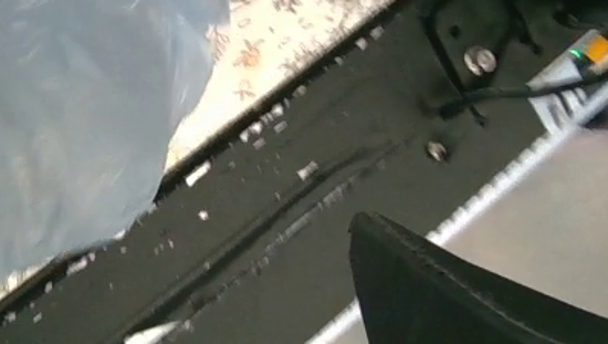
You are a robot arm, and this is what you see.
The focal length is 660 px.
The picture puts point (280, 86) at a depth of 334 mm.
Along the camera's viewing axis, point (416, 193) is 381 mm out.
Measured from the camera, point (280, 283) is 354 mm away.
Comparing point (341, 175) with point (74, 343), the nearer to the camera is point (74, 343).
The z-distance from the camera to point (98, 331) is 315 mm.
